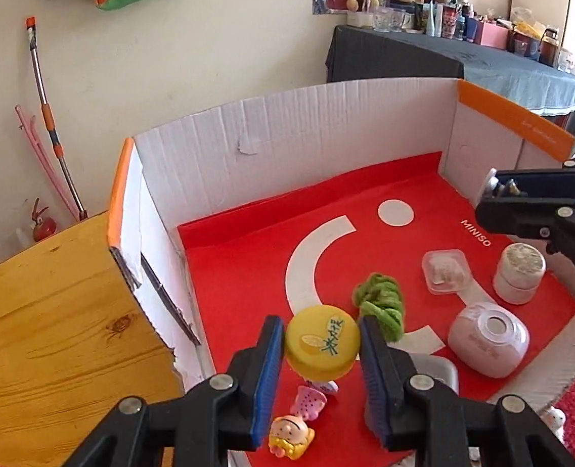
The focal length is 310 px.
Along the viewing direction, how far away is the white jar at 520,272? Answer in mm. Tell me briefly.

From the lens, the white jar at 520,272 is about 157 mm away.

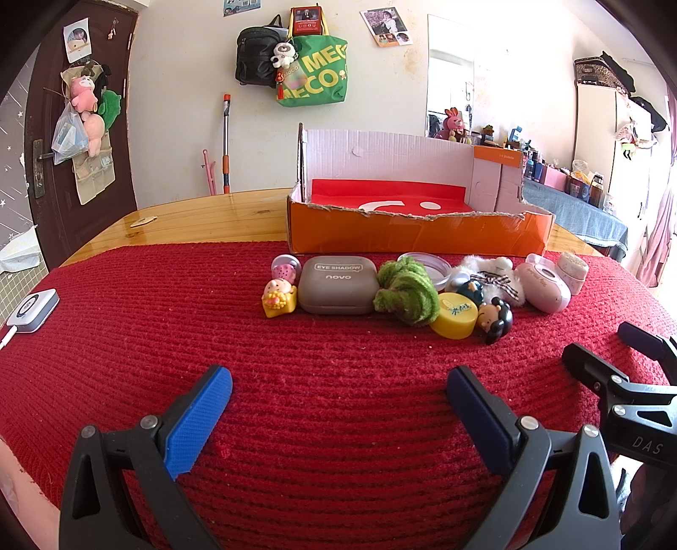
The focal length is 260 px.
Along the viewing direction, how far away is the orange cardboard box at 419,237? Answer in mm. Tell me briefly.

From the lens, the orange cardboard box at 419,237 is about 207 mm away.

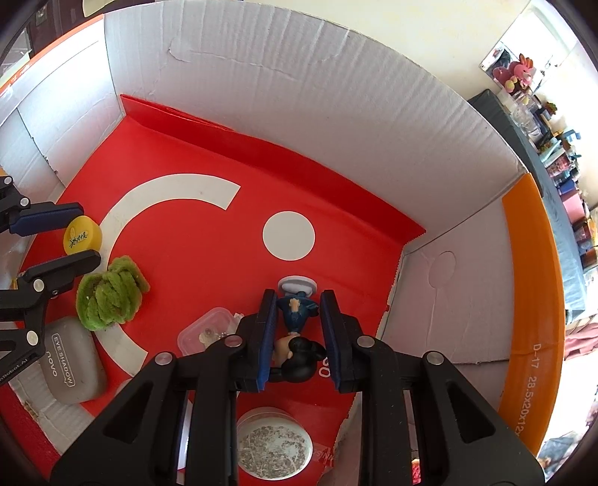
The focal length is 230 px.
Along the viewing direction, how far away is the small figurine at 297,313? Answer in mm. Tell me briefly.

From the lens, the small figurine at 297,313 is about 104 mm away.

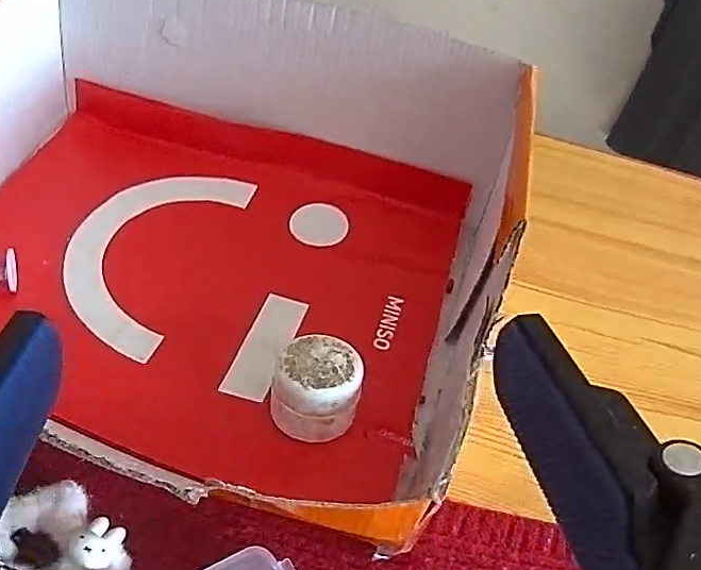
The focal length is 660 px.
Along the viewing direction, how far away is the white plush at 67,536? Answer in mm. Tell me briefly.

From the lens, the white plush at 67,536 is about 213 mm away.

